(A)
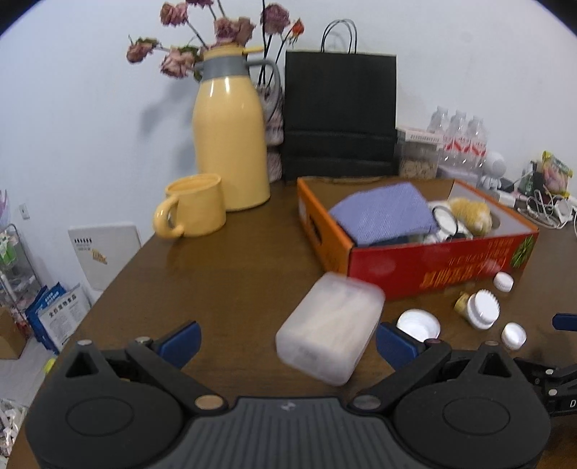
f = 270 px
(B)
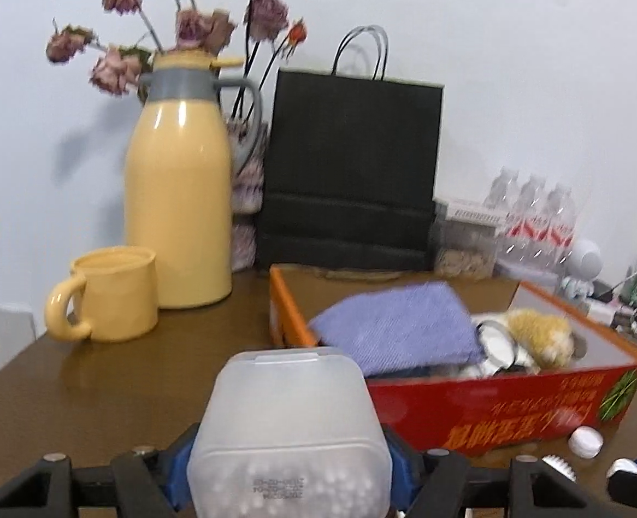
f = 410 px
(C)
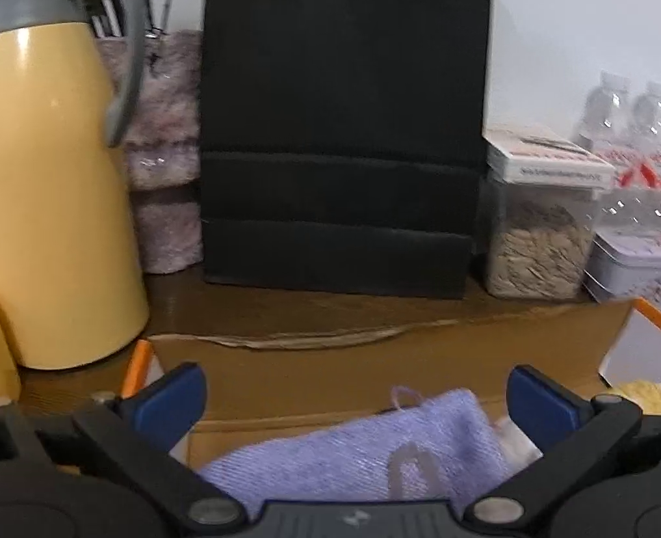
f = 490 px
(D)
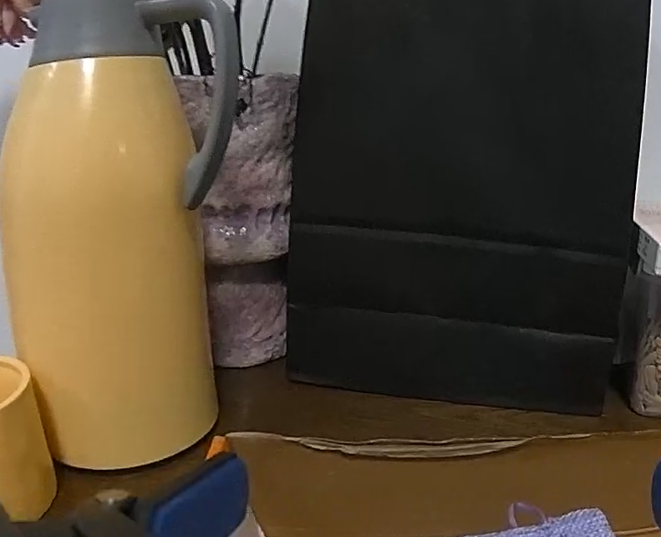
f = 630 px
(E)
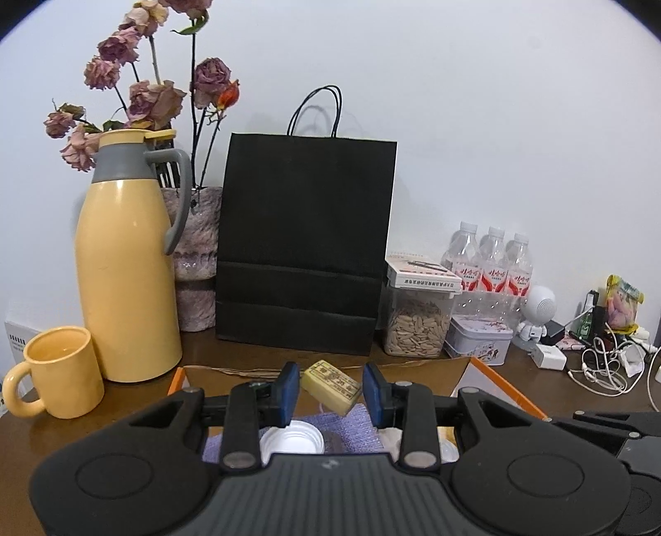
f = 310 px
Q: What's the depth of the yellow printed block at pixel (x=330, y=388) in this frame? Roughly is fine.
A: 14 cm.
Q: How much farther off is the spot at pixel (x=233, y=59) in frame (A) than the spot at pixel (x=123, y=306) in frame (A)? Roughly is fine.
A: 9 cm.
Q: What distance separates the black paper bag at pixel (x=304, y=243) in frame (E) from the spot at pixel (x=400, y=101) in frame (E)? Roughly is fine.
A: 32 cm.
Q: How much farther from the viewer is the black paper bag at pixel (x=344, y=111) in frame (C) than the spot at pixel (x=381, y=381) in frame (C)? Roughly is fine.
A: 11 cm.
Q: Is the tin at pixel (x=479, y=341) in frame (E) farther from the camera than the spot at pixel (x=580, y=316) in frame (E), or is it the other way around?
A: The spot at pixel (x=580, y=316) in frame (E).
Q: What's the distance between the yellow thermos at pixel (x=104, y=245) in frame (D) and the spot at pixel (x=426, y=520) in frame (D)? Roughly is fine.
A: 23 cm.
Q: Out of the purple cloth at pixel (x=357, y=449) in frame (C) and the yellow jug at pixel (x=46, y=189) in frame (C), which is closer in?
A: The purple cloth.
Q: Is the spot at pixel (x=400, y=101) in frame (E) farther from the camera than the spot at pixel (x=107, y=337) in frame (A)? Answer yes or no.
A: Yes.
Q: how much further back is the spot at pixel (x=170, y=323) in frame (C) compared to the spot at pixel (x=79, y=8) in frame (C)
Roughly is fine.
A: 12 cm.
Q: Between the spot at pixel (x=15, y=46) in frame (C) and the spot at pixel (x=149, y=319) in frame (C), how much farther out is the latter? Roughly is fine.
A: 15 cm.
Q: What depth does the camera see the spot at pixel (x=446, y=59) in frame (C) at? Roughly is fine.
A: 36 cm.
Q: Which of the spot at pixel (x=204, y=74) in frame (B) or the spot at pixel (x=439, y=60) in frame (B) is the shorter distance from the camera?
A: The spot at pixel (x=204, y=74) in frame (B).
